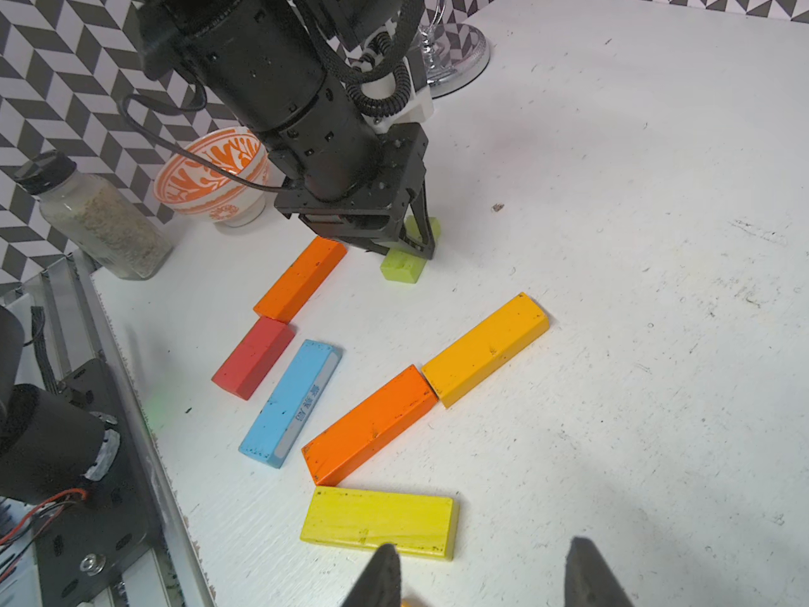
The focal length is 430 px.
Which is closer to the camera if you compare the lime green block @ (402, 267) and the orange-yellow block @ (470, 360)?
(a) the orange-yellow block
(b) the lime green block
a
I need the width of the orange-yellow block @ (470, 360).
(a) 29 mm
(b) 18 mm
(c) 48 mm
a
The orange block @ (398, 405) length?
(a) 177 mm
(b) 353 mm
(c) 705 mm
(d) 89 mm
d
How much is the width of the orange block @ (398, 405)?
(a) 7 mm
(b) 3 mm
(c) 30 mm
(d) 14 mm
c
